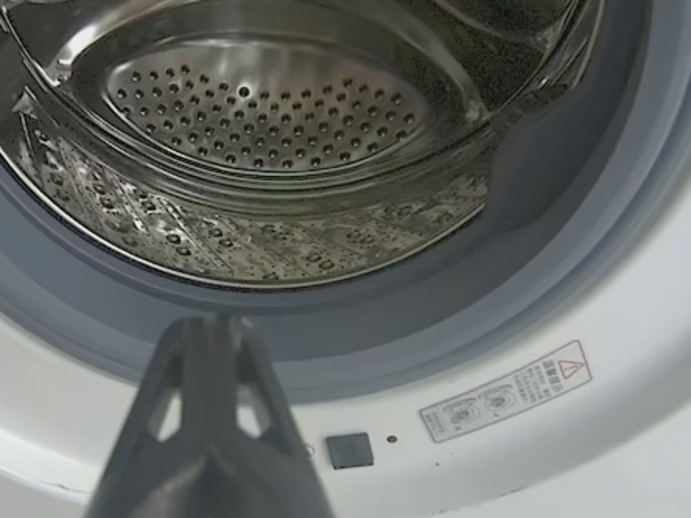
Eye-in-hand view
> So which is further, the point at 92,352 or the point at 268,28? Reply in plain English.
The point at 268,28 sits farther back.
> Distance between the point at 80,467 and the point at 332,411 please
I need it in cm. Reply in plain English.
Around 14.4 cm.
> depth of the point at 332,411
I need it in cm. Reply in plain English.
Looks like 39.4 cm.
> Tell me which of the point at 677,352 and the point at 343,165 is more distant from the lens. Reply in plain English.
The point at 343,165, it's more distant.
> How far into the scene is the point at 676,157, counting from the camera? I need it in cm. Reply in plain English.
Roughly 32.5 cm.
